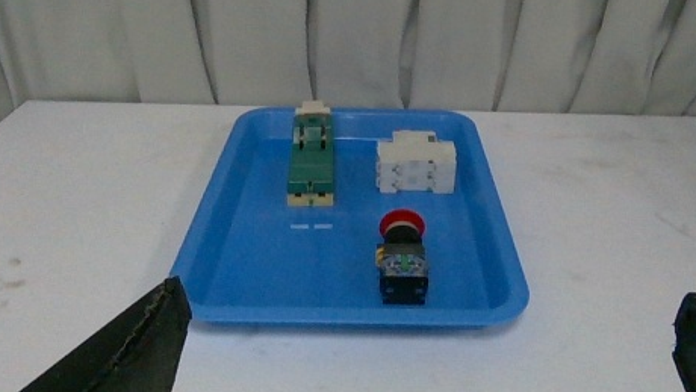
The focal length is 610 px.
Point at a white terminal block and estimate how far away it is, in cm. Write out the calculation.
Pixel: (416, 162)
Endpoints: (377, 161), (456, 161)
Size in pixels = 456 - 377 = 79 px
Real size ≈ 7.6 cm
Depth = focal length * real size / size in pixels = 610 * 7.6 / 79 = 58.7 cm
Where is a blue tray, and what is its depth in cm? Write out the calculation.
Pixel: (265, 261)
Endpoints: (195, 215), (505, 219)
Size in pixels = sqrt((505 - 195)^2 + (219 - 215)^2) = 310 px
Real size ≈ 26.1 cm
Depth = focal length * real size / size in pixels = 610 * 26.1 / 310 = 51.4 cm
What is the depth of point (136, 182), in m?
0.610
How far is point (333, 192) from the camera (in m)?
0.596
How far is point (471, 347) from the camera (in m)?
0.434
